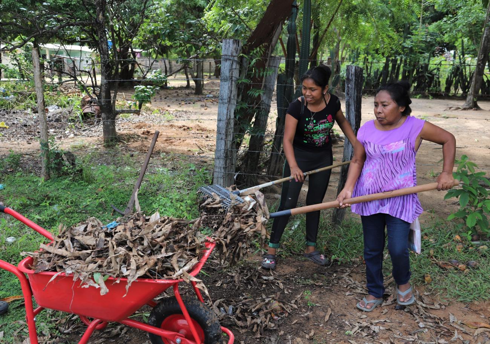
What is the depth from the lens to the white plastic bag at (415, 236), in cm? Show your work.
Edges: (417, 218), (417, 253)
True size across the line of sight ≈ 27.1 cm
Apparent size = 253 − 218 = 35 px
Focal length ≈ 390 px
Distance = focal length × true size ÷ apparent size = 390 × 27.1 ÷ 35 = 302.0 cm
